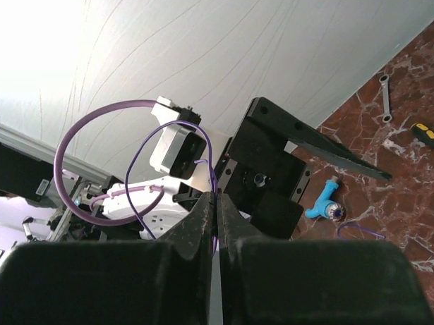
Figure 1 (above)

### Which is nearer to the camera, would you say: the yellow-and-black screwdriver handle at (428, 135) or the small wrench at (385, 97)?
yellow-and-black screwdriver handle

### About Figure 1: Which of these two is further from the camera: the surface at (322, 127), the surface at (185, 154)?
surface at (322, 127)

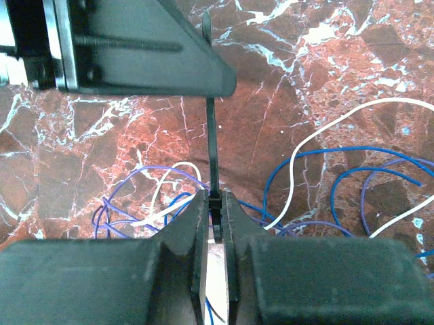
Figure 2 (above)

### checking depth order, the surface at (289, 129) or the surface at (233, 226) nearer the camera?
surface at (233, 226)

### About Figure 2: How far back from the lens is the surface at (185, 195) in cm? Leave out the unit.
21.2

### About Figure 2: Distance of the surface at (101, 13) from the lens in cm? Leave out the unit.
11.9

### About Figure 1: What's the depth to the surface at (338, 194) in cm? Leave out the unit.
60.3

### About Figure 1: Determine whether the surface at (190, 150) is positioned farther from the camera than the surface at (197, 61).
no

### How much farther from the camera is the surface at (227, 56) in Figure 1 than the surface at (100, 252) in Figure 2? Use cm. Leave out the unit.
62.0

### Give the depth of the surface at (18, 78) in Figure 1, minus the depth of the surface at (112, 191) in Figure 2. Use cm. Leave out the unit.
38.9

